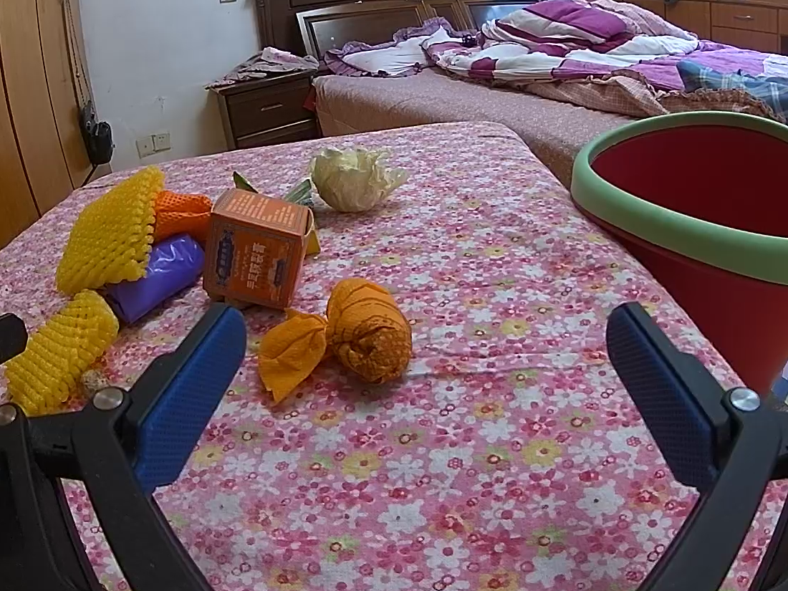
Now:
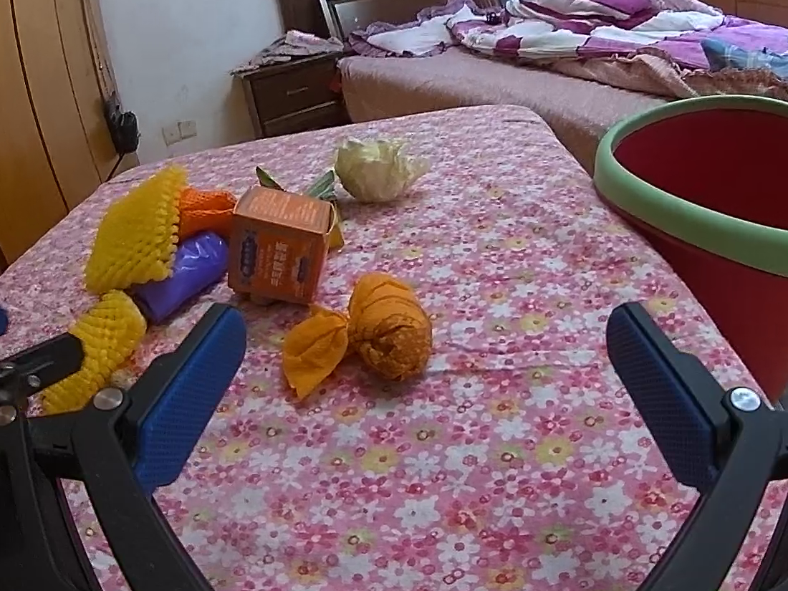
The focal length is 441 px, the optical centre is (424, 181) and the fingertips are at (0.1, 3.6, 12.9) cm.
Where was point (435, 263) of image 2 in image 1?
[413, 270]
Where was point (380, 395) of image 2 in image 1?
[359, 399]
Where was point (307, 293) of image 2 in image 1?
[283, 297]
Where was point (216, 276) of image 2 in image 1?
[190, 280]
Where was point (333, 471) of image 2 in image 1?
[312, 476]
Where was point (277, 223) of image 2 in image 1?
[255, 223]
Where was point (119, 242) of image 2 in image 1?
[93, 241]
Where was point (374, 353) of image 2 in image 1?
[353, 355]
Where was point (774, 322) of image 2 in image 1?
[754, 326]
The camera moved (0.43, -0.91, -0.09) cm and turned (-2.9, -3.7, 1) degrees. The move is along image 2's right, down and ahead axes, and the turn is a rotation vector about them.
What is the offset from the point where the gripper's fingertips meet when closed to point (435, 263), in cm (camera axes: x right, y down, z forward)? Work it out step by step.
Same point in image 1: (413, 270)
Lens distortion: small
Corrected for the turn = (413, 270) rotated by (2.9, 3.7, -1) degrees = (443, 247)
Disparity in y = 247 - 263 = -16 px
Pixels from centre = 247 - 181 = 66 px
Depth = (focal length * move down - pixels from centre * move ahead) / disparity = (441 * (-0.91) - 66 * (-0.09)) / (-16) = (-401.31 - (-5.94)) / (-16) = -395.37 / (-16) = 24.7 cm
Right of the camera = (x - centre x) * depth / focal length = (435 - 424) * 24.7 / 441 = 0.6 cm
Down from the camera = (y - centre y) * depth / focal length = (263 - 181) * 24.7 / 441 = 4.6 cm
Offset = (right, down, depth) - fingertips = (0.6, 4.6, 24.7) - (0.1, 3.6, 12.9) = (0.5, 1.0, 11.8) cm
Would closing now pinch that exact spot? no
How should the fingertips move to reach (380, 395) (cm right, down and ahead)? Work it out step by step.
Same point in image 1: (359, 399)
Lens distortion: large, but it has little effect on this depth
Corrected for the turn = (359, 399) rotated by (2.9, 3.7, -1) degrees = (393, 371)
Disparity in y = 371 - 395 = -24 px
Pixels from centre = 371 - 181 = 190 px
Depth = (focal length * move down - pixels from centre * move ahead) / disparity = (441 * (-0.91) - 190 * (-0.09)) / (-24) = (-401.31 - (-17.1)) / (-24) = -384.21 / (-24) = 16.0 cm
Right of the camera ≈ -1.8 cm
Down from the camera ≈ 8.5 cm
Offset = (right, down, depth) - fingertips = (-1.8, 8.5, 16.0) - (0.1, 3.6, 12.9) = (-1.9, 4.9, 3.1) cm
Would closing now pinch that exact spot? no
